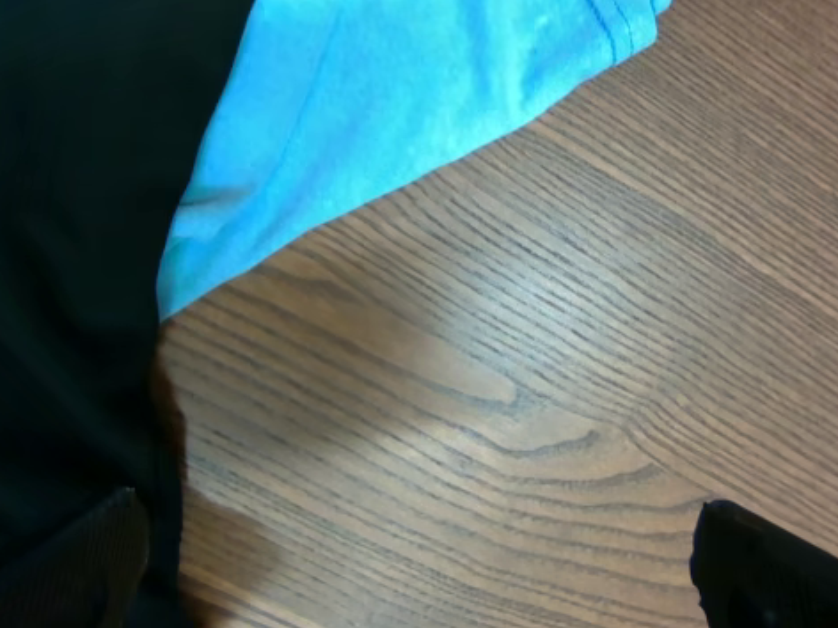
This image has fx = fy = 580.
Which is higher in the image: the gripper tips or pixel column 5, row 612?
The gripper tips are higher in the image.
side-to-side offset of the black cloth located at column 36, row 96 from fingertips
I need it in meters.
Close to 0.123 meters left.
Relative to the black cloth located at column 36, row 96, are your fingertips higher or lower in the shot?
In the shot, the fingertips appear lower than the black cloth located at column 36, row 96.
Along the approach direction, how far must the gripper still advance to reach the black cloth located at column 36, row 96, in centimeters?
12.4 centimeters or so.
